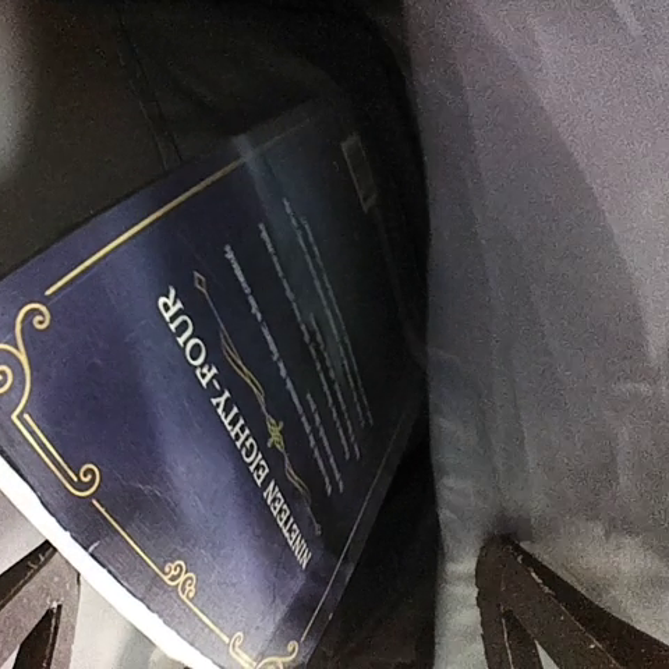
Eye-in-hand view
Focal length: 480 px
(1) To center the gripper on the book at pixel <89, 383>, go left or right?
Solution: left
